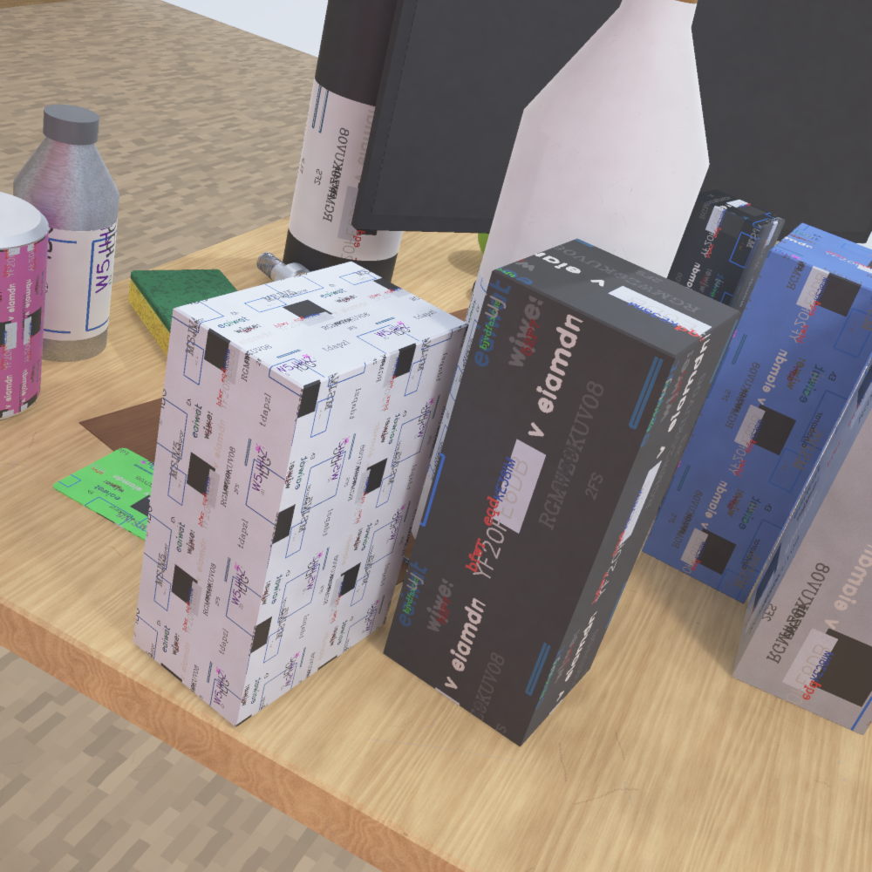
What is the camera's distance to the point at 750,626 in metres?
0.55

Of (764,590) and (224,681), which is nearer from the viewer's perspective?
(224,681)

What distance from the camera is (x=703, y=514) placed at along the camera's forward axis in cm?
59.4

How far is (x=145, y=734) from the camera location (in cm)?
160.0

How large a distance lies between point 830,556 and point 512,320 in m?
0.21

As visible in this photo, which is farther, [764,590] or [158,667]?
[764,590]

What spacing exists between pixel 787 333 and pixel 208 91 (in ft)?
14.67

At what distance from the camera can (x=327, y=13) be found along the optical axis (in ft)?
2.40

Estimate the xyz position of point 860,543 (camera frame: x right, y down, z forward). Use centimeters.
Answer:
(19.7, 5.0, 48.8)

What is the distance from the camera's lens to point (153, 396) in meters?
0.64

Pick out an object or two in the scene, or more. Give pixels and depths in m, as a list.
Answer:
- box [288, 477]: 0.374 m

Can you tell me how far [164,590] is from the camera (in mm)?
438

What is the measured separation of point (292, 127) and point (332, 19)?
3.89 meters

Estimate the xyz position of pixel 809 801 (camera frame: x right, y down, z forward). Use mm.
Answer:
(171, 167, 481)

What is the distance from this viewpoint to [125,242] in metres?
3.08

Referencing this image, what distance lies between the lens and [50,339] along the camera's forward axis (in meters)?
0.64

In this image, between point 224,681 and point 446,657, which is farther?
point 446,657

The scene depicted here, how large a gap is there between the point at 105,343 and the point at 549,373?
378mm
